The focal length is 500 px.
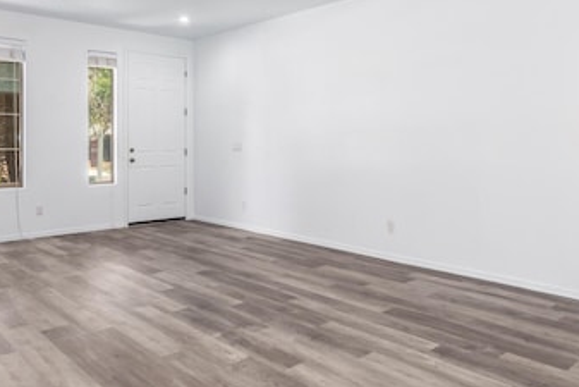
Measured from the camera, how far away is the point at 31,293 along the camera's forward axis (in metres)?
4.15

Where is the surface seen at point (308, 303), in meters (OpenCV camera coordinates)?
(0.15, 0.79, 3.81)

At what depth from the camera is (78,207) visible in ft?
22.0

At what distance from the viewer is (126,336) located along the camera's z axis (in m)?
3.25

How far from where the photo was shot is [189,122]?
766cm

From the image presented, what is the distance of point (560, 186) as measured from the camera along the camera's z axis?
3820 millimetres

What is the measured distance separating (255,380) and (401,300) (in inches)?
62.5

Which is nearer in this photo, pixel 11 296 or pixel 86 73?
pixel 11 296

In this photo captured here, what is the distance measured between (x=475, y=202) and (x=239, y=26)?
157 inches

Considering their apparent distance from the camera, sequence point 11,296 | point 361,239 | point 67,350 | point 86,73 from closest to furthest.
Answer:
point 67,350 < point 11,296 < point 361,239 < point 86,73

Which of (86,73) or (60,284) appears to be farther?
(86,73)

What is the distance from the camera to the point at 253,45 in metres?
6.50

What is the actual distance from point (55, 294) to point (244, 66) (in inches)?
149

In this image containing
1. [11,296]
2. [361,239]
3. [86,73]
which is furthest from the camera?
[86,73]

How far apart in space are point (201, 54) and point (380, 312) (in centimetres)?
513

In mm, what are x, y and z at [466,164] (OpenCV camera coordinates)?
(1574, -269, 4388)

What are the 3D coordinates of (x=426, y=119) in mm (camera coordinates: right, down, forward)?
(1299, -705, 4633)

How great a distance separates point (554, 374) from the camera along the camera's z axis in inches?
105

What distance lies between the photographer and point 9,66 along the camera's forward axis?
613 cm

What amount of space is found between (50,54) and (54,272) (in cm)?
298

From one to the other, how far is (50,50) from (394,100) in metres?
4.32

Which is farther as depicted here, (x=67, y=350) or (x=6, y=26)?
(x=6, y=26)

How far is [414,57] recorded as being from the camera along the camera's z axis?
15.4 feet
